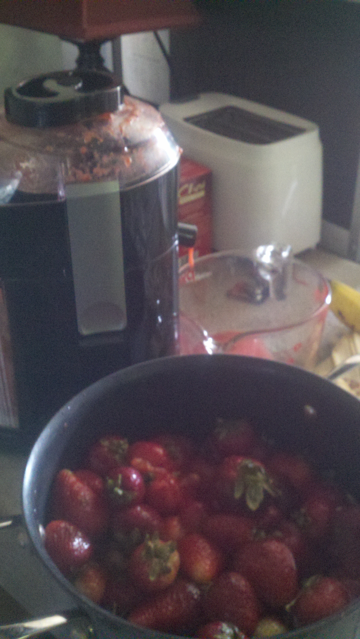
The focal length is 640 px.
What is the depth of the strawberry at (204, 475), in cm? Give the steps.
Edge pixels: (202, 458), (202, 495)
Actual size: about 3.1 cm
Apparent size = 495 - 458 = 37 px
Distance = focal length * actual size / apparent size = 640 * 3.1 / 37 = 53.6 cm
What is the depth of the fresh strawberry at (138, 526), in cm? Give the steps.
Edge pixels: (114, 539), (156, 511)
Actual size: about 3.9 cm
Apparent size = sqrt((156 - 114)^2 + (539 - 511)^2) = 50 px
Distance = focal length * actual size / apparent size = 640 * 3.9 / 50 = 49.9 cm
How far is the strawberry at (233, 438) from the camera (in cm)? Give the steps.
Edge pixels: (205, 443), (254, 442)
Actual size: about 4.2 cm
Apparent size = sqrt((254 - 205)^2 + (443 - 442)^2) = 49 px
Distance = focal length * actual size / apparent size = 640 * 4.2 / 49 = 54.9 cm
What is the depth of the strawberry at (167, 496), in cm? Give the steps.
Edge pixels: (166, 472), (166, 515)
Actual size: about 3.3 cm
Apparent size = 515 - 472 = 43 px
Distance = focal length * actual size / apparent size = 640 * 3.3 / 43 = 49.1 cm
